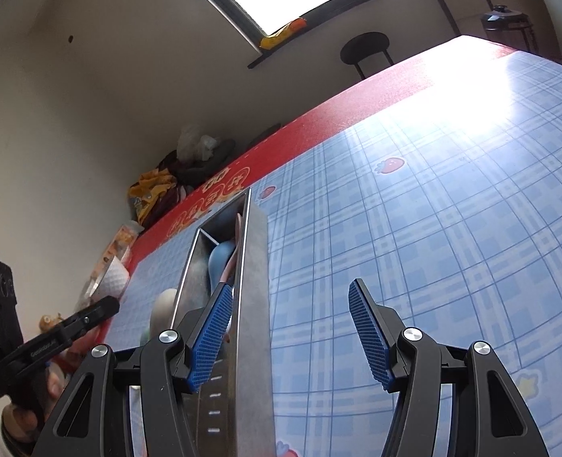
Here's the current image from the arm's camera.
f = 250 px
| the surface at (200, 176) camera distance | 110.7 centimeters |
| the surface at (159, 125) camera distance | 126.4 centimeters |
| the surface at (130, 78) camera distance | 105.9 centimeters |
